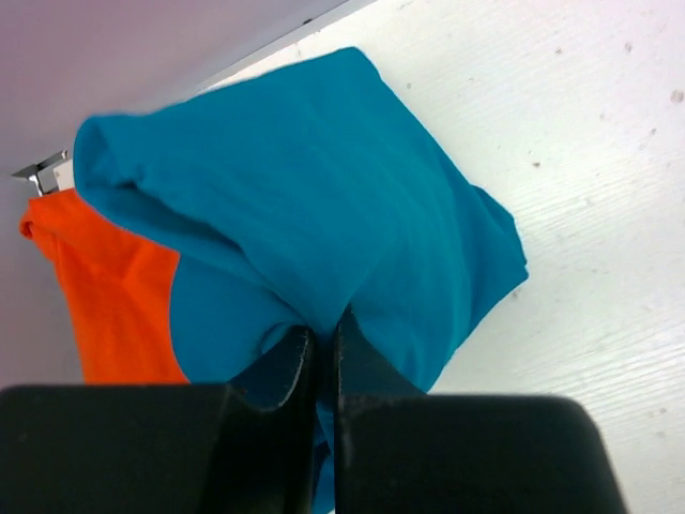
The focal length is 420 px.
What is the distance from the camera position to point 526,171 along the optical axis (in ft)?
0.965

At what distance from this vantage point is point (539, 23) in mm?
294

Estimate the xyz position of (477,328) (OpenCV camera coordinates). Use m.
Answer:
(0.092, 0.048, 0.298)

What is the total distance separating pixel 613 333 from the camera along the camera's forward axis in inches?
11.09

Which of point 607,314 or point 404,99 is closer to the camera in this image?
point 607,314

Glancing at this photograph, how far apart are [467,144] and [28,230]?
35.1 centimetres

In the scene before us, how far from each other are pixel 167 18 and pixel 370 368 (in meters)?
0.300

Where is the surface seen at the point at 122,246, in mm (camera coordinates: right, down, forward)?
(-173, -10, 316)

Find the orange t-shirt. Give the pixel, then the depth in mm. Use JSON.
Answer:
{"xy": [107, 299], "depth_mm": 316}

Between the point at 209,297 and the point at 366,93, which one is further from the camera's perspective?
the point at 366,93

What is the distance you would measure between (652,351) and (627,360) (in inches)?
0.65

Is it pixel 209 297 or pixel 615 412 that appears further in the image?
pixel 615 412

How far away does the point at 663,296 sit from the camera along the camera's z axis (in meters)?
0.277

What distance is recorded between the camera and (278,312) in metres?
0.127

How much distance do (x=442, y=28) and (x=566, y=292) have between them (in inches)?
8.32

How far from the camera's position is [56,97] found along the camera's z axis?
312mm

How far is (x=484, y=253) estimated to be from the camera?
10.61 inches

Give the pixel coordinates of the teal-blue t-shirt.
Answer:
(322, 181)

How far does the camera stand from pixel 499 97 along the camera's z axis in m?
0.298
